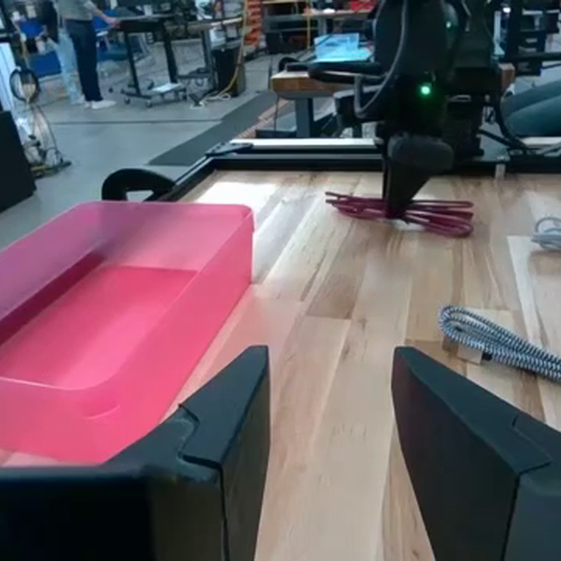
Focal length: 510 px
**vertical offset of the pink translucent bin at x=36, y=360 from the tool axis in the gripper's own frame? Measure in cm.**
13cm down

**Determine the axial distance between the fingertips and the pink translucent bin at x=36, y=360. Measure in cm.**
About 24cm

